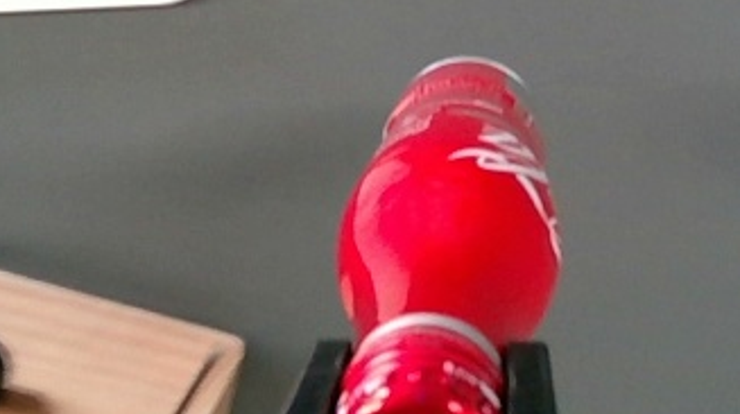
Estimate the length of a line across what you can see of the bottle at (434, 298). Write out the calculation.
Actual span ≈ 4.2 cm
Edges: (343, 296), (549, 301)
Span in the image = √((549 − 343)² + (301 − 296)²) = 206 px
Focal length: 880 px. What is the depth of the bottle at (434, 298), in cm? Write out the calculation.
Depth = focal length × actual span / span in the image = 880 × 4.2 / 206 = 17.9 cm
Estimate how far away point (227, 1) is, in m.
0.52
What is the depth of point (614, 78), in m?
0.53
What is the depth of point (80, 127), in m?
0.54
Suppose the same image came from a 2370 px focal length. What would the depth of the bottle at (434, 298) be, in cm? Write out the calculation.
Depth = focal length × actual span / span in the image = 2370 × 4.2 / 206 = 48.3 cm
